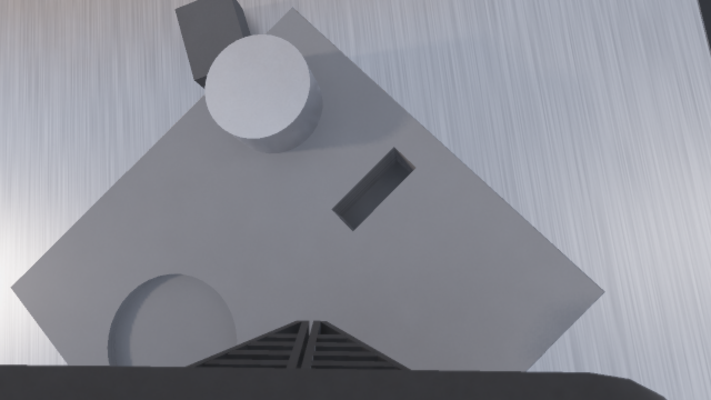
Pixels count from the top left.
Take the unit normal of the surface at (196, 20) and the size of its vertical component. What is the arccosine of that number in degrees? 0 deg
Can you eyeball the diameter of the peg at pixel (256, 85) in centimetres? 4 centimeters
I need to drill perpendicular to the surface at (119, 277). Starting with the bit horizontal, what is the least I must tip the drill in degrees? 90 deg
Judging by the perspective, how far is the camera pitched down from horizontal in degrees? 78 deg
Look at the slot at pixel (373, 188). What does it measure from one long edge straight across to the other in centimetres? 1 centimeter
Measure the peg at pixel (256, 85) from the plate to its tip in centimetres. 2 centimeters
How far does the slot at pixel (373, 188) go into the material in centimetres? 2 centimeters
